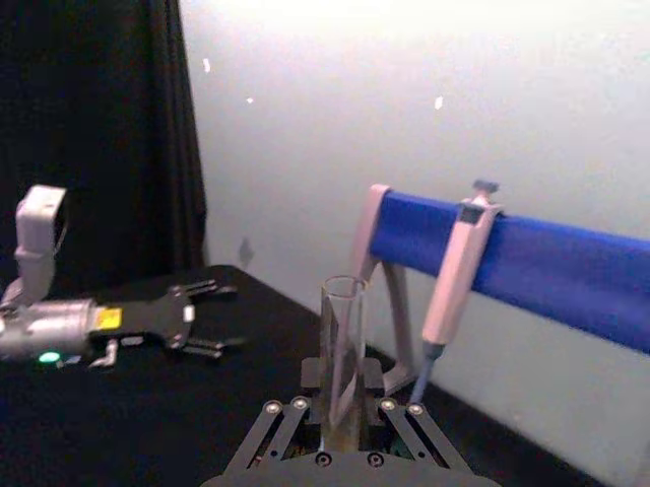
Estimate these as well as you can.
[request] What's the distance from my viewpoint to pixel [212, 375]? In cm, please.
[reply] 53.5cm
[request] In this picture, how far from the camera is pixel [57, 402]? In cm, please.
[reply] 47.2cm
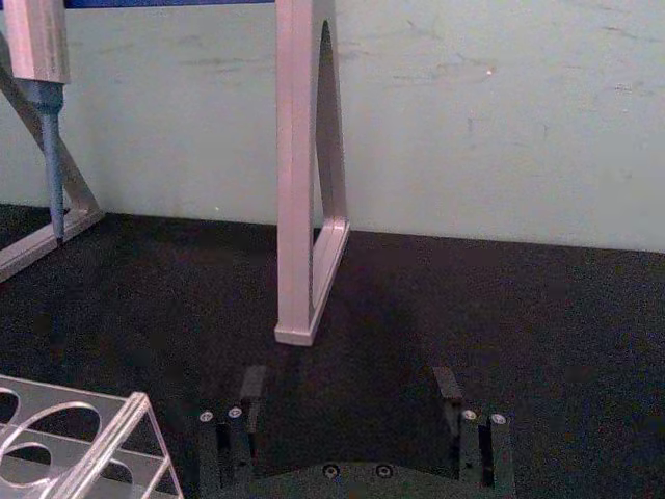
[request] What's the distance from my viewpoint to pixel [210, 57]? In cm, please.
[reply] 37.0cm
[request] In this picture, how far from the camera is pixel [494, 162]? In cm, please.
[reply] 36.2cm
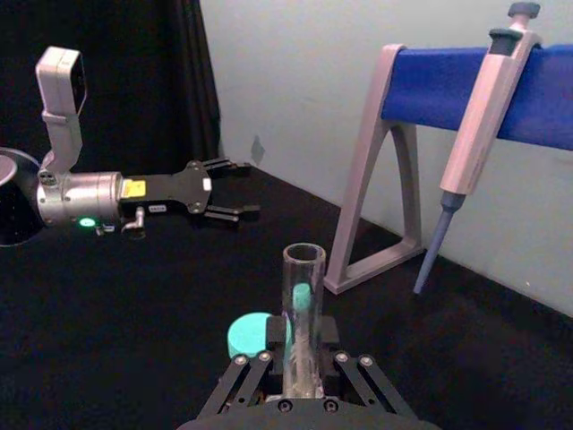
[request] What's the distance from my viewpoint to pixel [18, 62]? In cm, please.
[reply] 74.1cm
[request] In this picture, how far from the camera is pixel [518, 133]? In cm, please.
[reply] 25.7cm
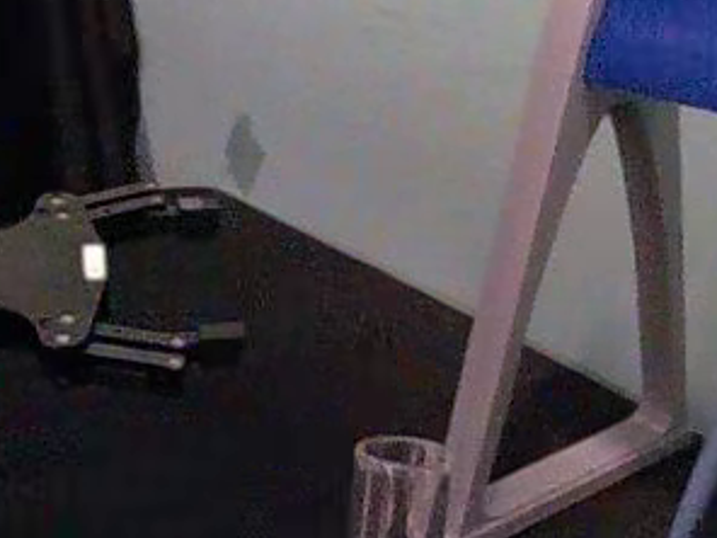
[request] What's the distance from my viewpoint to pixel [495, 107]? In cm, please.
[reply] 58.3cm
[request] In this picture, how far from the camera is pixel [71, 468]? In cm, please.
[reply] 47.9cm
